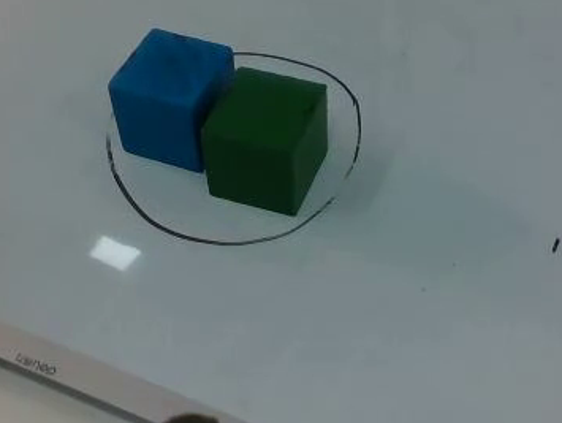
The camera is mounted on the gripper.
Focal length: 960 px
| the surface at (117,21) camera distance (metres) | 0.618 |
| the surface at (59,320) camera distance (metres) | 0.465 |
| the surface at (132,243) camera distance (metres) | 0.494 |
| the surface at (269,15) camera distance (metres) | 0.614 |
